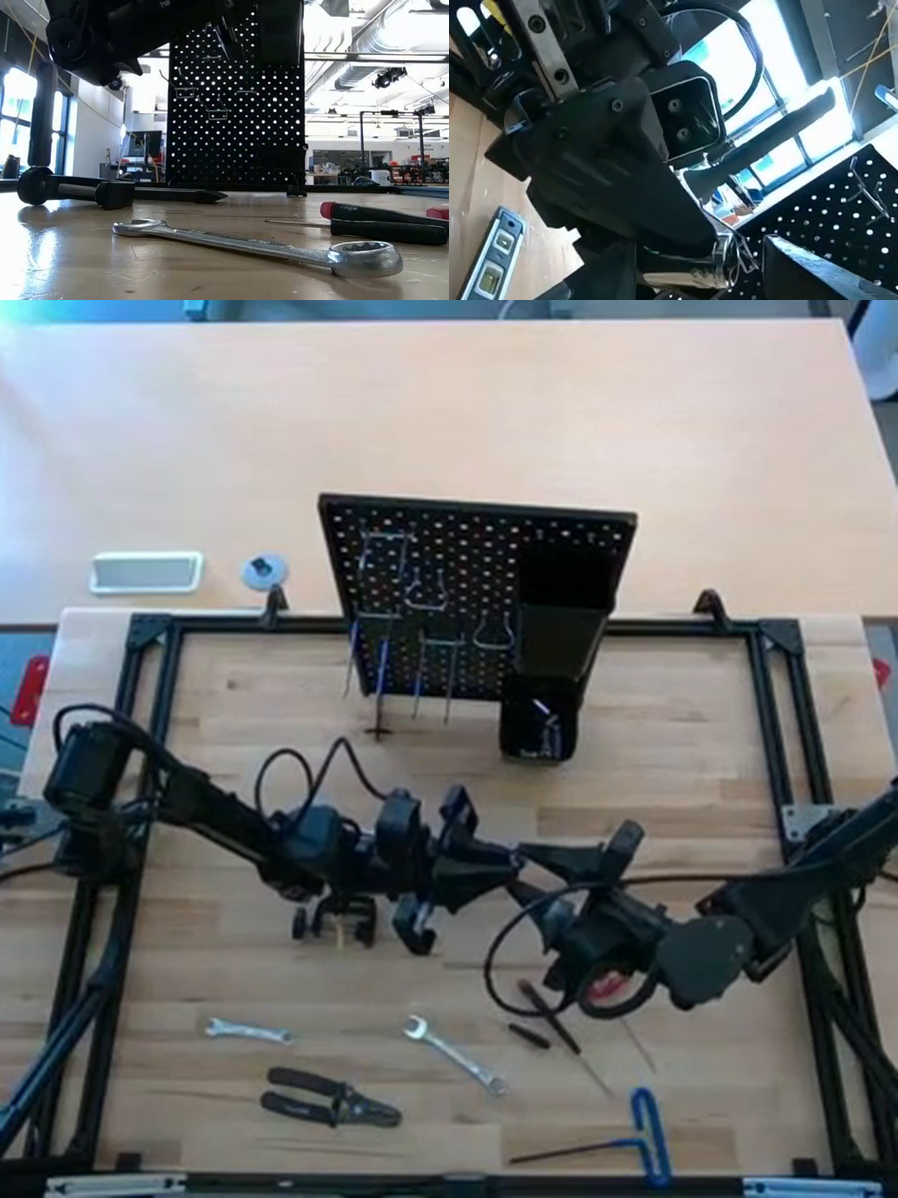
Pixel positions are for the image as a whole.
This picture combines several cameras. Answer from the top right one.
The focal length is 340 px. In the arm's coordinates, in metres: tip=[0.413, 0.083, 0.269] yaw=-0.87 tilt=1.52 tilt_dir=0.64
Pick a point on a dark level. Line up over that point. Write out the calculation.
Dark level: pixel (488, 269)
Going straight down, the gripper lands at: (702, 249)
Gap right in the picture ≈ 0.005 m (measured in the arm's xy plane; from this camera angle, the point appears left of the landing spot)
Gap up in the picture ≈ 0.204 m (measured in the arm's xy plane; from this camera angle, the point appears below the landing spot)
Picture right, in the arm's axes = (cos(yaw), sin(yaw)) = (cos(-0.87), sin(-0.87)) = (0.645, -0.764)
Picture up, in the arm's axes = (-sin(yaw), cos(yaw)) = (0.764, 0.645)
Move = gap right · picture right + gap up · picture up = 0.005 · (0.645, -0.764) + 0.204 · (0.764, 0.645) = (0.159, 0.128) m
New position = tip + move = (0.413, 0.083) + (0.159, 0.128) = (0.572, 0.211) m
Distance to move = √(0.159² + 0.128²) = 0.204 m
Lined up before moving (within 0.02 m)? 0.204 ≥ 0.02, so no
